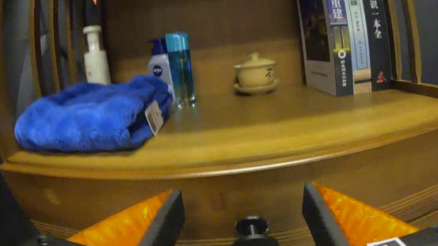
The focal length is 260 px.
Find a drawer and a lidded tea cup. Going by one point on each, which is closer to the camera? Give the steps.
Drawer: pixel (249, 208), depth ≈ 20.4 cm
Lidded tea cup: pixel (257, 74), depth ≈ 47.6 cm
Comparison: 20.4 < 47.6
Answer: drawer
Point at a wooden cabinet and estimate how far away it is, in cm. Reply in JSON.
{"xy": [234, 165], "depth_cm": 20.6}
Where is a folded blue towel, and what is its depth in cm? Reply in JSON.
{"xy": [89, 117], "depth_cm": 22.7}
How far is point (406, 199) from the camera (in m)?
0.219
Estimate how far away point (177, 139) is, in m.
0.269
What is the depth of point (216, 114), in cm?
36.2
